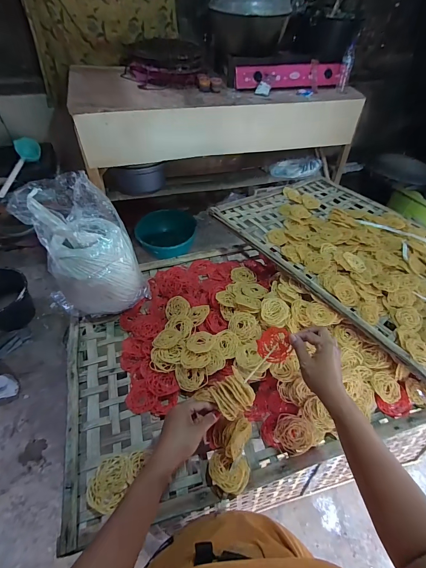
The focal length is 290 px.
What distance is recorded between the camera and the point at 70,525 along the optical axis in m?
0.45

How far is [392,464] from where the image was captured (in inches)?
14.95

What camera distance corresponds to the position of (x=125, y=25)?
1.90 m

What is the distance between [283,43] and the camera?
1813mm

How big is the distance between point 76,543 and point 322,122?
225.1 centimetres

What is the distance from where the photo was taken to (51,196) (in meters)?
0.61

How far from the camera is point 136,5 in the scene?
1861 mm

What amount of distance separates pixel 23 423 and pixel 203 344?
1.32 metres

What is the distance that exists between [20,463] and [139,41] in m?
2.47

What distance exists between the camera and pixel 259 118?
184.6 cm

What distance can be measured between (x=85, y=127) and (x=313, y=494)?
2.04 metres

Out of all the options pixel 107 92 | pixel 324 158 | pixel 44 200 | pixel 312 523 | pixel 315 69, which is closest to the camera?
pixel 44 200

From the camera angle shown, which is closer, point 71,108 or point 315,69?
point 71,108

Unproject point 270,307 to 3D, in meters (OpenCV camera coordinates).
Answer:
(0.135, 0.057, 0.675)

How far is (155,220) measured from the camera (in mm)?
2199

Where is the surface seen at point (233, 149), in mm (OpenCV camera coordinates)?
(138, -853, 1905)

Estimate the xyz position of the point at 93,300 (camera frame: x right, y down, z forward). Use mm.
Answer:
(-268, 39, 668)

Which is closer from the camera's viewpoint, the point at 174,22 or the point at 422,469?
the point at 422,469

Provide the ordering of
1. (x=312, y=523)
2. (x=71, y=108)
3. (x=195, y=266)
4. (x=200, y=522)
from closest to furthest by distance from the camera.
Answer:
(x=200, y=522), (x=195, y=266), (x=312, y=523), (x=71, y=108)

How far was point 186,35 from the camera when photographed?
2.04 metres

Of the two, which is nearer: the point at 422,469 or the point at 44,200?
the point at 44,200

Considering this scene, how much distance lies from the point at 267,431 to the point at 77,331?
0.48 meters

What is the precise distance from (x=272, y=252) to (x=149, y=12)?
6.631 feet
